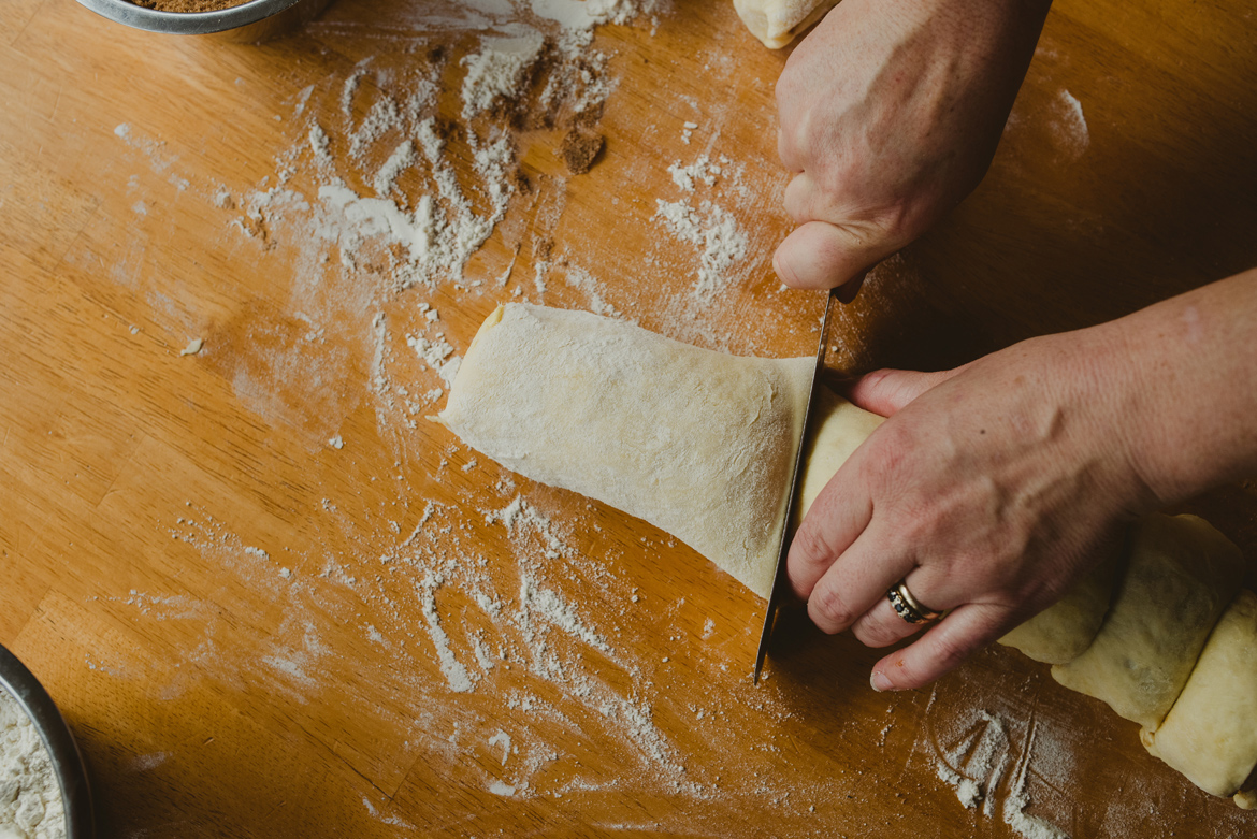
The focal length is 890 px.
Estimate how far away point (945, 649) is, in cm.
28.5
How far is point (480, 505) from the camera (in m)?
0.356
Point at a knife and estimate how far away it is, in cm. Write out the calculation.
Position in the image: (793, 502)
Endpoints: (755, 682), (831, 290)
Apparent span = sqrt((831 - 755)**2 + (682 - 290)**2) = 399 px
Actual span ~ 14.0 cm
Distance = focal length * actual span / apparent span = 890 * 14.0 / 399 = 31.2 cm
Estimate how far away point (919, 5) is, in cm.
28.4
